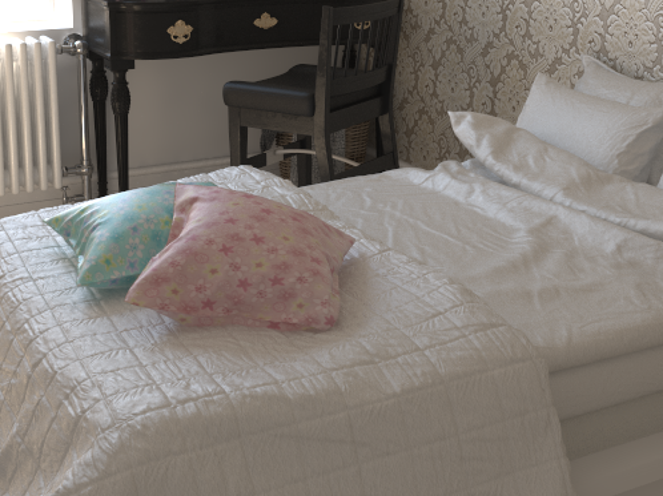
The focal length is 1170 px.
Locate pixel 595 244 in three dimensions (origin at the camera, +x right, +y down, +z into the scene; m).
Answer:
(0.55, -0.01, 2.45)

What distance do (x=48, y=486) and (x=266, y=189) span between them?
1.03 metres

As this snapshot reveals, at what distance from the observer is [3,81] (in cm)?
405

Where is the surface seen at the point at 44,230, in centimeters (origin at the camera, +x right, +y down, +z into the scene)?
(-61, -4, 257)

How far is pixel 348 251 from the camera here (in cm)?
234

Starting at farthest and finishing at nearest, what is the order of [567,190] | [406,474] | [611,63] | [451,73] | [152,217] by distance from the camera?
[451,73] > [611,63] > [567,190] > [152,217] > [406,474]

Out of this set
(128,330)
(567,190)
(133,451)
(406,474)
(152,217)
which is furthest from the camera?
(567,190)

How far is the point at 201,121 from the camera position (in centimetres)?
451

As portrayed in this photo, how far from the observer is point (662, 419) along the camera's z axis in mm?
2139

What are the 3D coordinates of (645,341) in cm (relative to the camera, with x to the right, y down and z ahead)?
(55, 16, 208)

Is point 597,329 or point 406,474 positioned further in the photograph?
point 597,329

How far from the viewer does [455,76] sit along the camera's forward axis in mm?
4066

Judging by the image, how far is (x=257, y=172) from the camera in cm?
284

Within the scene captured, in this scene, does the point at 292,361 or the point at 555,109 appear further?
the point at 555,109

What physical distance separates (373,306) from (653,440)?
0.55m

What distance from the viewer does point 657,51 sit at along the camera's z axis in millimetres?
3129

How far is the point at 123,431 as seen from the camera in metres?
1.72

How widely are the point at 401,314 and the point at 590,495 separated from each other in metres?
0.43

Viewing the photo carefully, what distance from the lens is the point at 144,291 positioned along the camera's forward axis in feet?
6.65

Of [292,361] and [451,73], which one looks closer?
[292,361]

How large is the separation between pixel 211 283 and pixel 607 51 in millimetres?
1737

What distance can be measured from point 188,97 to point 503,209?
2060 mm

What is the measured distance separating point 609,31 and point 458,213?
93cm
